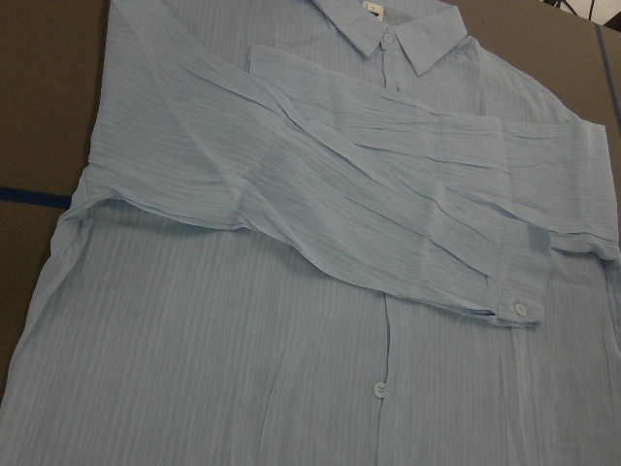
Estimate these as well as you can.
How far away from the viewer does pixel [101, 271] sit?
32.0 centimetres.

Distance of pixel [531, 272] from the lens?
45.4 centimetres.

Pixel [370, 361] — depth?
36.8 centimetres.

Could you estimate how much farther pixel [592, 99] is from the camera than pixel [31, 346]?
30.7 centimetres.

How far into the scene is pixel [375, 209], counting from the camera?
41.4 centimetres.

